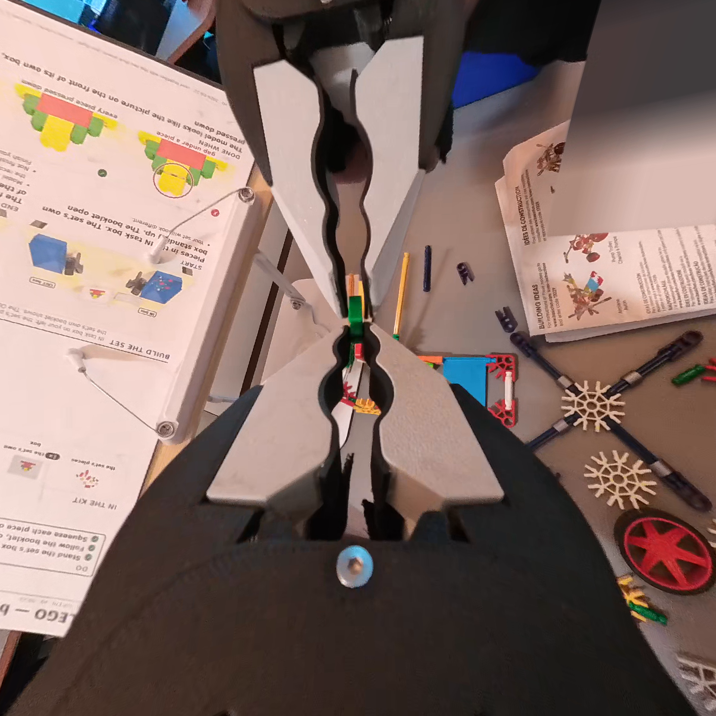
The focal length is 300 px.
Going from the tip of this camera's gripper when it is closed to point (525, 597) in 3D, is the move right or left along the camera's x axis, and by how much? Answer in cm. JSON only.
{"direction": "right", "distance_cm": 2.5}

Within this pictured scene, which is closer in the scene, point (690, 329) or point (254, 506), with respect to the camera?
point (254, 506)

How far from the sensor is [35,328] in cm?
22.1

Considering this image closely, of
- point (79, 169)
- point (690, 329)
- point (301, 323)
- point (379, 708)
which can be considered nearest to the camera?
point (379, 708)

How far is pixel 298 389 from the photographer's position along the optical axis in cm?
9.3

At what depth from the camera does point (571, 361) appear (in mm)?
244

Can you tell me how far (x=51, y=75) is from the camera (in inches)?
9.15

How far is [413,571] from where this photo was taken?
0.159 feet

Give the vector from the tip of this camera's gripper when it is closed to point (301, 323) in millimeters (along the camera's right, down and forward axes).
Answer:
(-78, -32, 266)

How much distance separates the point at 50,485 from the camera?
21.6 cm

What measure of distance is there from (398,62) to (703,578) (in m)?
0.300

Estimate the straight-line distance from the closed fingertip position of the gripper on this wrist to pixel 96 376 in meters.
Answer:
0.213

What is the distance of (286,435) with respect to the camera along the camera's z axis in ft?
0.254

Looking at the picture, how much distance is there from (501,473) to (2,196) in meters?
0.364

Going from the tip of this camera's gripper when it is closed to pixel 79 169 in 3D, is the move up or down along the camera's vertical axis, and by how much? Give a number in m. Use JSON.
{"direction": "up", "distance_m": 0.131}

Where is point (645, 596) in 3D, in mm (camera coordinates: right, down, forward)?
(183, 152, 191)

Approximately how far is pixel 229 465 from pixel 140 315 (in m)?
0.225

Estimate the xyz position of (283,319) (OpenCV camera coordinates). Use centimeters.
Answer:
(-11.0, -5.8, 44.5)

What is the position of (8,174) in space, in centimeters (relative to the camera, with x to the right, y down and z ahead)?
(-26.1, -13.7, 22.4)

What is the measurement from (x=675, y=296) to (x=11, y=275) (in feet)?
1.548

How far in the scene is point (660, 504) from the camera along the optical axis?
0.198 meters

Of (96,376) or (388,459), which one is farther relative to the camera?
(96,376)

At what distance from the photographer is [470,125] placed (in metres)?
0.353

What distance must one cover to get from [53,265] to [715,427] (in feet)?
1.554

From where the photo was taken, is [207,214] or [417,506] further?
[207,214]

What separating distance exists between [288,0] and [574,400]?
0.911 ft

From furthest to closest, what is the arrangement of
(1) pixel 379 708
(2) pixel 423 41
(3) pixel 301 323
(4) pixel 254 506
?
(3) pixel 301 323, (2) pixel 423 41, (4) pixel 254 506, (1) pixel 379 708
